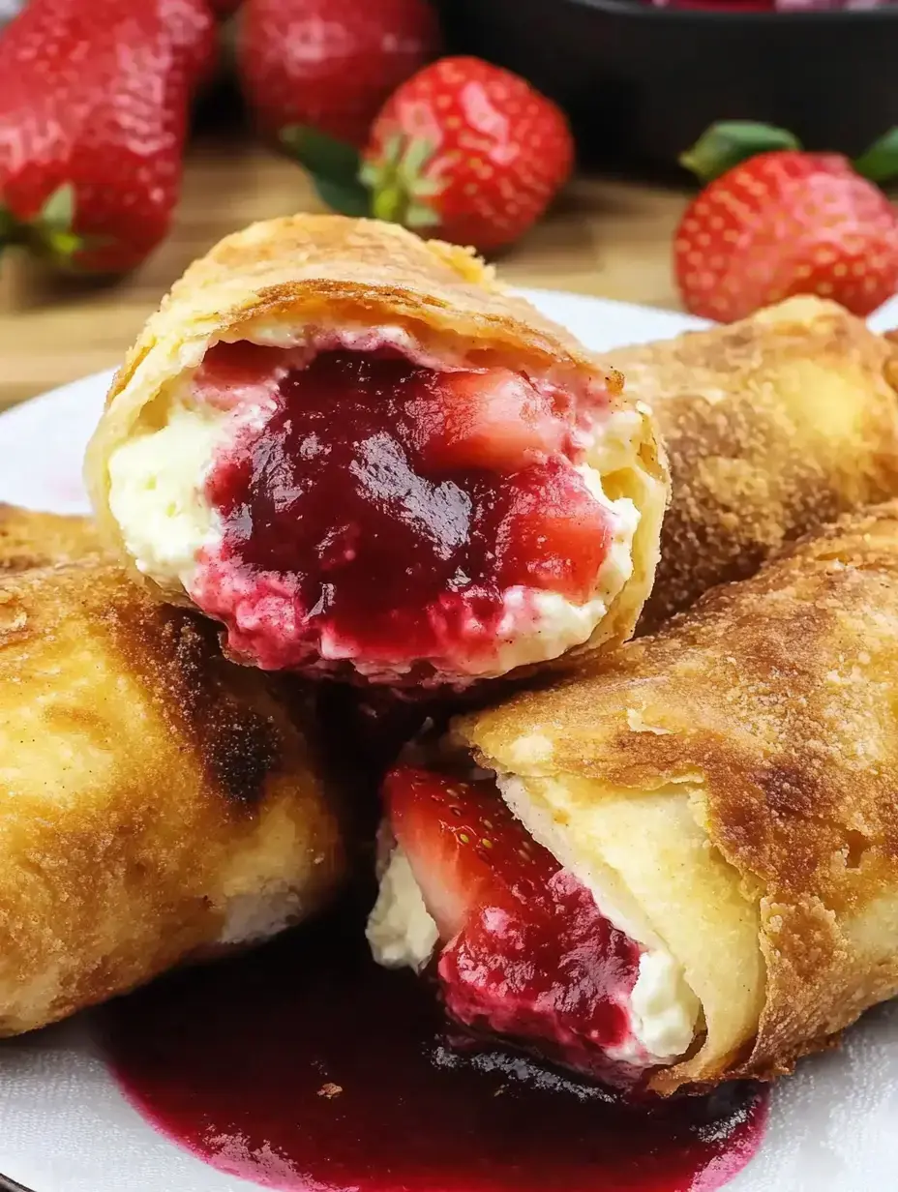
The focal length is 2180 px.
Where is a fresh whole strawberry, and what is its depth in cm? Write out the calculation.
Pixel: (451, 155)
Edges: (311, 169), (573, 145)
Size in pixels = sqrt((573 - 311)**2 + (169 - 145)**2) = 263 px
Physical size ~ 3.5 cm
Distance from the camera = focal length * physical size / size in pixels = 2180 * 3.5 / 263 = 29.0 cm
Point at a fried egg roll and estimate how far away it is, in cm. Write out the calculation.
Pixel: (378, 462)
Edges: (121, 372), (655, 558)
Size in pixels = sqrt((655 - 121)**2 + (558 - 372)**2) = 565 px
Physical size ~ 4.6 cm
Distance from the camera = focal length * physical size / size in pixels = 2180 * 4.6 / 565 = 17.7 cm
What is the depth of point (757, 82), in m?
0.30
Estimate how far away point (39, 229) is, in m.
0.28
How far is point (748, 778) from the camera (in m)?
0.17
